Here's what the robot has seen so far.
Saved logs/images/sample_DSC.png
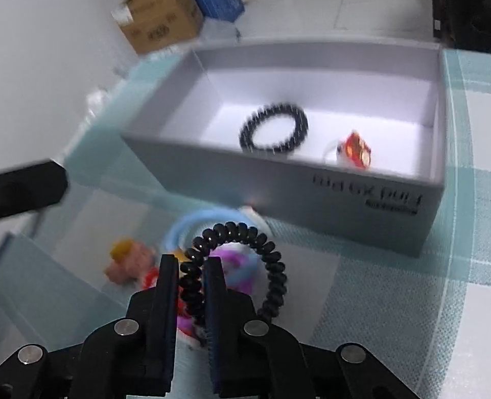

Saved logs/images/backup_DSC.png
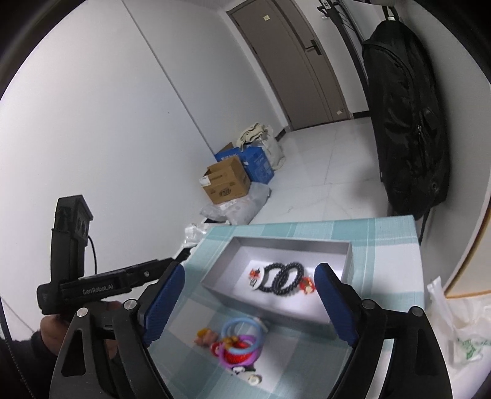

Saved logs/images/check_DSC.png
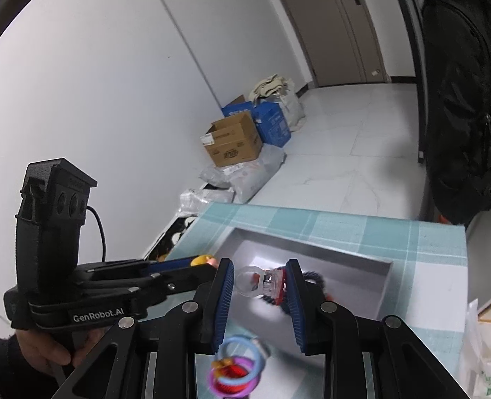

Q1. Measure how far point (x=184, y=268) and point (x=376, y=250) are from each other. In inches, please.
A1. 8.3

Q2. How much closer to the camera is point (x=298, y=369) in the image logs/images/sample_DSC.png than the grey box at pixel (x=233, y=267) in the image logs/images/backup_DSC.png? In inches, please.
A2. 9.1

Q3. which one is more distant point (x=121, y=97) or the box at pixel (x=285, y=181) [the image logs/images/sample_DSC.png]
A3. point (x=121, y=97)

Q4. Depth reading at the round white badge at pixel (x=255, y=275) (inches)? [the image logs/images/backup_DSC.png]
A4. 10.9

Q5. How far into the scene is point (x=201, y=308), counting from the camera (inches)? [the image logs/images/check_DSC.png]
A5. 3.0

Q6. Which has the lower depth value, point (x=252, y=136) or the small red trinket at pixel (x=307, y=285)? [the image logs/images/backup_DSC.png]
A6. small red trinket at pixel (x=307, y=285)

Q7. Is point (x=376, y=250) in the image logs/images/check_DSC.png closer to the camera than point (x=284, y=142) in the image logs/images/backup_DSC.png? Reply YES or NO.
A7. YES.

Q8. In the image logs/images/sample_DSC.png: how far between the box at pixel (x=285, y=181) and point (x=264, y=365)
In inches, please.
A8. 3.5

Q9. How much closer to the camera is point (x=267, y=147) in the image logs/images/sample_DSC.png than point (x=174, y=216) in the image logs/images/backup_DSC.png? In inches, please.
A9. 36.3

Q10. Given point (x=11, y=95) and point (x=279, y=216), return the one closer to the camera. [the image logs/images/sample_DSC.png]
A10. point (x=279, y=216)

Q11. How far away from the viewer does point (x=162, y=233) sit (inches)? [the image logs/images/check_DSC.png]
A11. 43.7

